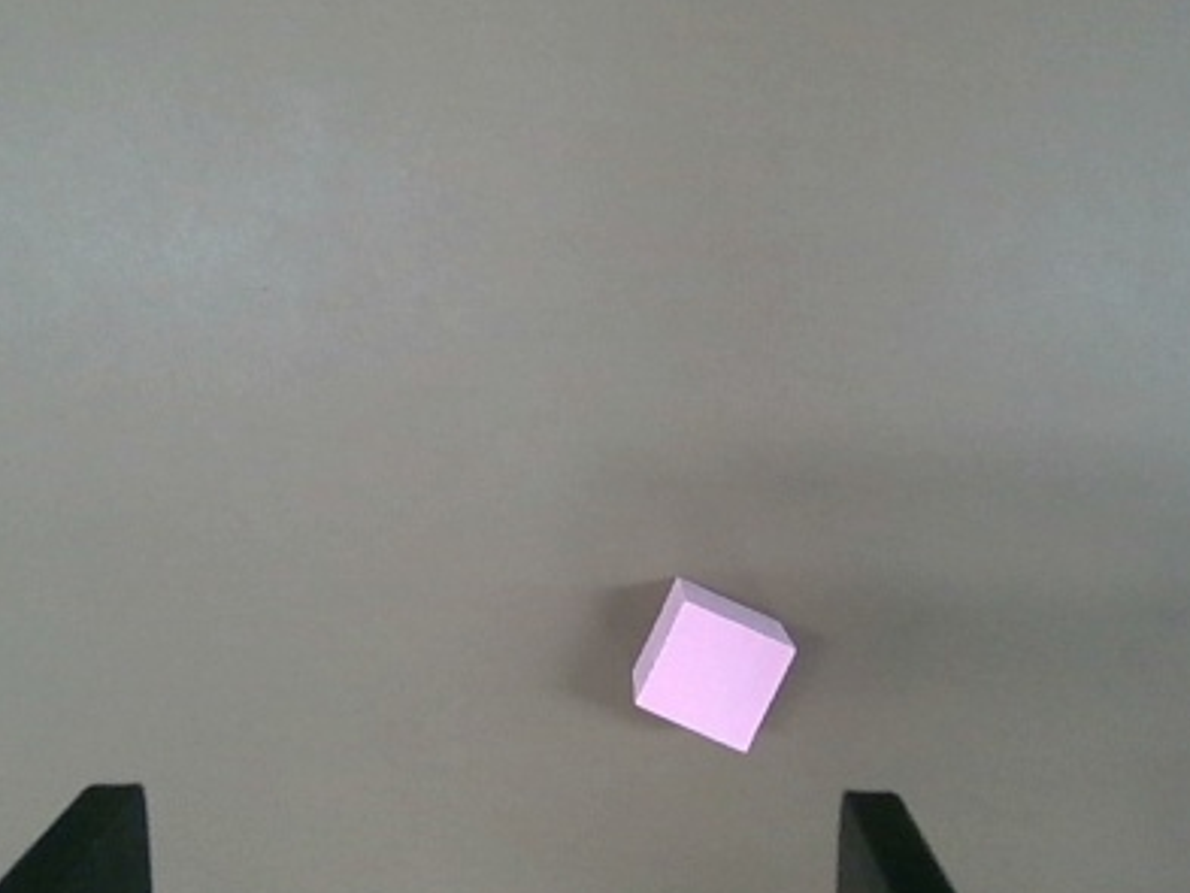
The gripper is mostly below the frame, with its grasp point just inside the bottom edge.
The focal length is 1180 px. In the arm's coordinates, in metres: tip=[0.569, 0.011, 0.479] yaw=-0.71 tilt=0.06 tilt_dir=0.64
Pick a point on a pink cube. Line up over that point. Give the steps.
Pink cube: at (710, 673)
Where the gripper would land: (539, 500)
Offset right in the image ≈ 0.086 m
Offset up in the image ≈ -0.084 m
Image right, in the arm's axes = (cos(yaw), sin(yaw)) = (cos(-0.71), sin(-0.71)) = (0.758, -0.652)
Image up, in the arm's axes = (-sin(yaw), cos(yaw)) = (0.652, 0.758)
Move = offset right * image right + offset up * image up = 0.086 * (0.758, -0.652) + (-0.084) * (0.652, 0.758) = (0.010, -0.120) m
Goal = tip + move = (0.569, 0.011) + (0.010, -0.120) = (0.579, -0.109) m
Distance to move = sqrt(0.010^2 + (-0.120)^2) = 0.120 m
Lined up before the move (within 0.02 m)? 0.120 >= 0.02, so no
